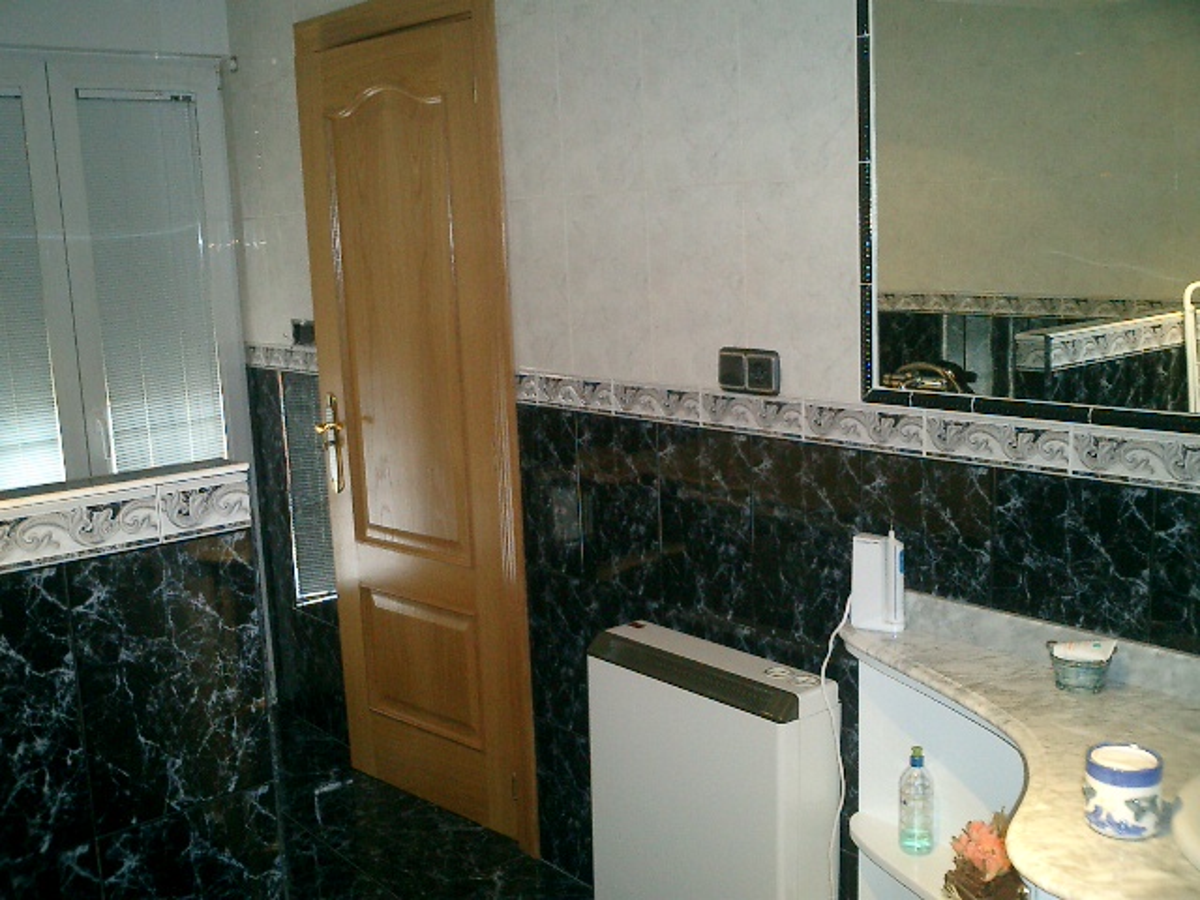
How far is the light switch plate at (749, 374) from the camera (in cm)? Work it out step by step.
Opposite edges: (717, 371), (780, 371)
Real size ≈ 11.6 cm
Apparent size = 780 - 717 = 63 px
Focal length ≈ 1250 px
Depth = focal length * real size / apparent size = 1250 * 11.6 / 63 = 230.2 cm
